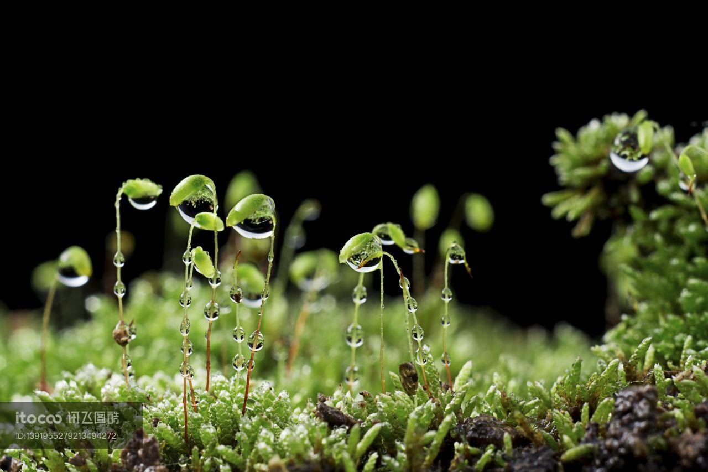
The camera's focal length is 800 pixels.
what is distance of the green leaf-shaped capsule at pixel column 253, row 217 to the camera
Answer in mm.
40 millimetres
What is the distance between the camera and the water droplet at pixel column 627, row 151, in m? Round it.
0.05 metres
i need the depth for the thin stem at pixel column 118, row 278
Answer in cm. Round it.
4 centimetres
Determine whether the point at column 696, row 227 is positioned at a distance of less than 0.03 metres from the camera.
No
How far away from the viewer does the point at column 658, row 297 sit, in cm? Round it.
5 centimetres
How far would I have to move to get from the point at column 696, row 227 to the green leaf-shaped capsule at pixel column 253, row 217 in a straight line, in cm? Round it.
3 centimetres
